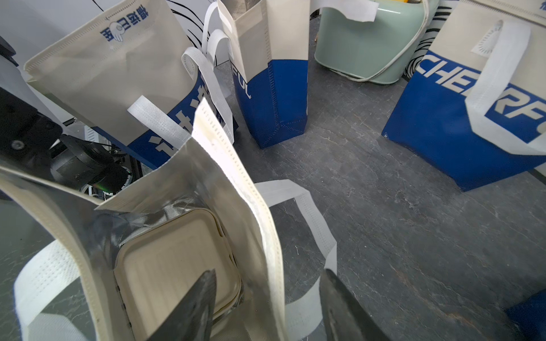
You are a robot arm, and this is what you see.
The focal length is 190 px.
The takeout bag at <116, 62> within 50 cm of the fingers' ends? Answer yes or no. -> yes
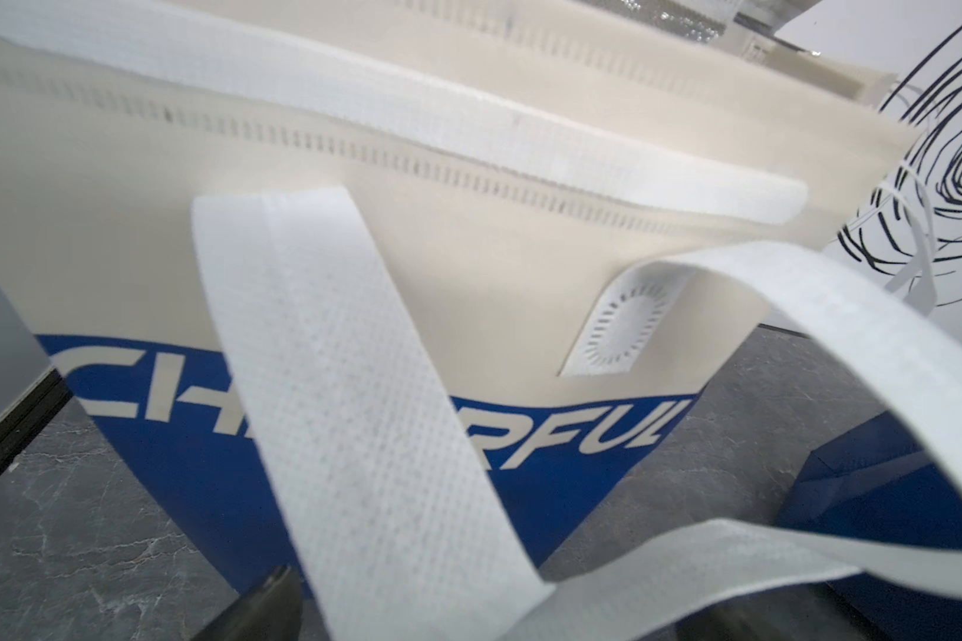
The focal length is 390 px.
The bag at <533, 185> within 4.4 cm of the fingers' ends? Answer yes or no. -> no
